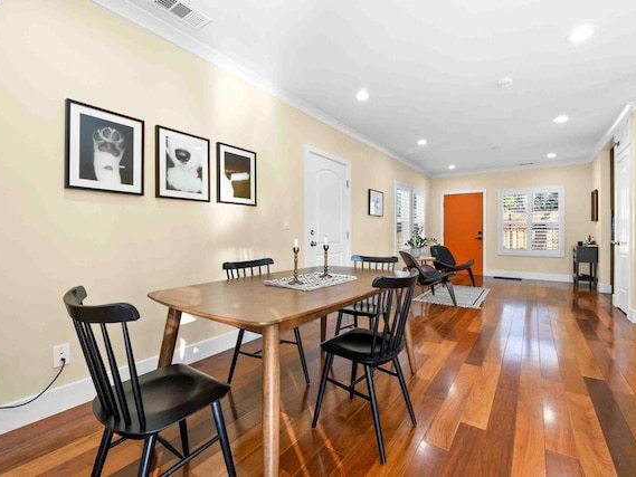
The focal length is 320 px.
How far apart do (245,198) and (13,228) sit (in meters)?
1.59

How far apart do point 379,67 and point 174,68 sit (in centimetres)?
169

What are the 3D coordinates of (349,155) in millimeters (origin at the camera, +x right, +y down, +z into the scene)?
(459, -1196, 4544)

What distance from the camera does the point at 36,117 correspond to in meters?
1.77

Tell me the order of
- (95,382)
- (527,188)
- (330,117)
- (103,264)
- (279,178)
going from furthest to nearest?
1. (527,188)
2. (330,117)
3. (279,178)
4. (103,264)
5. (95,382)

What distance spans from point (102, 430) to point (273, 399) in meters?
1.18

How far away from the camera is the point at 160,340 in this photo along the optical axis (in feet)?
7.63

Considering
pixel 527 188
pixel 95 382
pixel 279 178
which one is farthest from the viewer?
pixel 527 188

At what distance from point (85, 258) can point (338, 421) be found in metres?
1.78

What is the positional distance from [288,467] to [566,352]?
255cm

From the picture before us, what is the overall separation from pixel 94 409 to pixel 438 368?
2.16 m

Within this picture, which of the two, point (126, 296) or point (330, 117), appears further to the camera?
point (330, 117)

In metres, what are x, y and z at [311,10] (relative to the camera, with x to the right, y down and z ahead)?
(-0.04, -1.51, 2.09)

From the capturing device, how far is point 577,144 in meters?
5.14

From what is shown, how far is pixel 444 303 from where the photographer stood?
4.43 metres

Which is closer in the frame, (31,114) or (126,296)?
(31,114)

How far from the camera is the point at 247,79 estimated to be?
2956mm

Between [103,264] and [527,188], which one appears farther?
[527,188]

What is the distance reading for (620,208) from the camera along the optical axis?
397 centimetres

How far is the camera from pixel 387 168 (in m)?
5.64

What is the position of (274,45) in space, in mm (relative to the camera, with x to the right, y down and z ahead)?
(-340, -1526, 2497)

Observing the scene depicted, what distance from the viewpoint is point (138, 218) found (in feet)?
7.21

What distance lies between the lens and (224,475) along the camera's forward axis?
1.37 meters
